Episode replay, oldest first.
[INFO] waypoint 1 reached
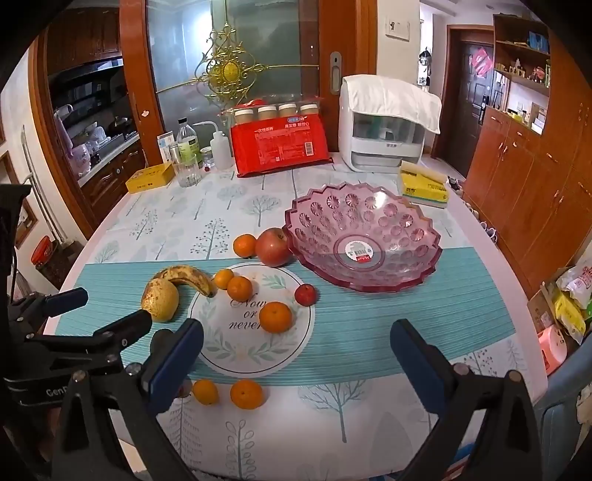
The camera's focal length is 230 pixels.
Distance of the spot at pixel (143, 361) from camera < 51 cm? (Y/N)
Y
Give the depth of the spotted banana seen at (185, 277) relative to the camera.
35.4 cm
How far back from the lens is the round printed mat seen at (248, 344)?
30.0 cm
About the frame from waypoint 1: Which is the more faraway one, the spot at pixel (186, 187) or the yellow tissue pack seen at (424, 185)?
the spot at pixel (186, 187)
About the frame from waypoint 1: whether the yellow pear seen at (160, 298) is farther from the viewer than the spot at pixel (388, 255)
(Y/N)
N
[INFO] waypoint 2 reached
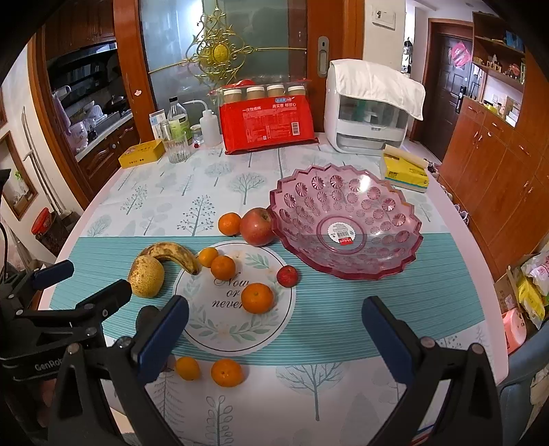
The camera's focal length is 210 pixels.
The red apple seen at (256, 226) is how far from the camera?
34.0 cm
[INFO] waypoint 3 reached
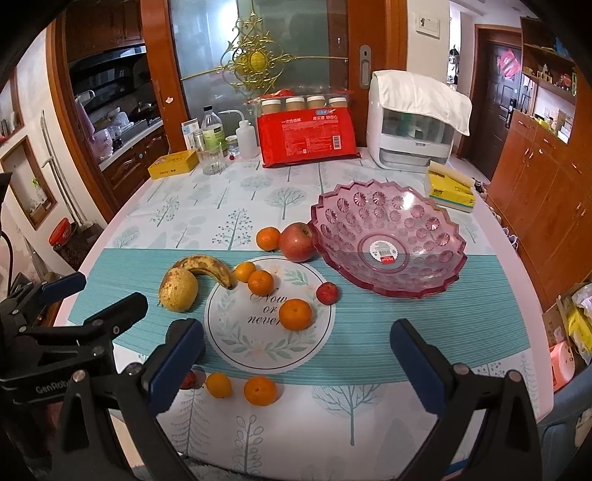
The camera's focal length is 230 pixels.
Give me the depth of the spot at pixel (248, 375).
27.0 cm
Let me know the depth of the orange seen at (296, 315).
29.3 cm
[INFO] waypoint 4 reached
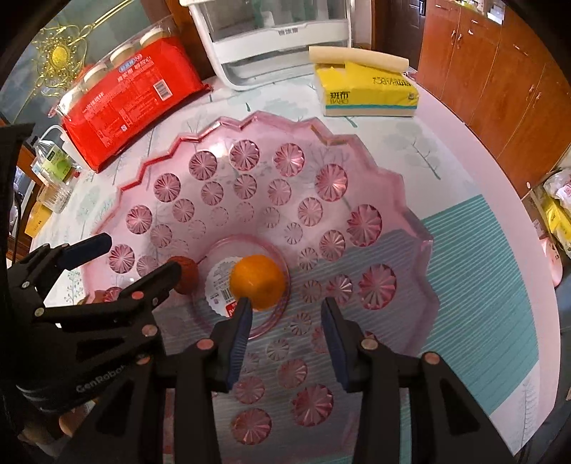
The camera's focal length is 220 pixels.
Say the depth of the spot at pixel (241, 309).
10.3 cm
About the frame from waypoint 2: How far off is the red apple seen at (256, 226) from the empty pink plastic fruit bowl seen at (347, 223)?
18.6 cm
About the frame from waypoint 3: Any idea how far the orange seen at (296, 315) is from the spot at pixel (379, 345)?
12.8 cm
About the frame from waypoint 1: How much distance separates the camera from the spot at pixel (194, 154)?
65.9 cm
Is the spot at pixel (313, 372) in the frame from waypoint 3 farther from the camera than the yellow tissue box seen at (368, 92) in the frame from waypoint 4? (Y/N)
Y
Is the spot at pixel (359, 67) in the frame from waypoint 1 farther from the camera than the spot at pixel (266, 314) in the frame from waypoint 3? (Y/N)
Y
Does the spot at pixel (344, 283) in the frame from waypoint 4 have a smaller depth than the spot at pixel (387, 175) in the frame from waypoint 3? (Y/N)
Y
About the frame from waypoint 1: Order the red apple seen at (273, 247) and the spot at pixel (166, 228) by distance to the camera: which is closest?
the red apple seen at (273, 247)
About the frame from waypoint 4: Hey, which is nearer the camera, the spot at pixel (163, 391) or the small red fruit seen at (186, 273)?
the spot at pixel (163, 391)
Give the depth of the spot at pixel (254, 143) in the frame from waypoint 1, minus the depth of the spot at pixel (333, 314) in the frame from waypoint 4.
47.7 cm
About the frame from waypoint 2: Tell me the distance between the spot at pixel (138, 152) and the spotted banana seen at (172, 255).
53.6 cm
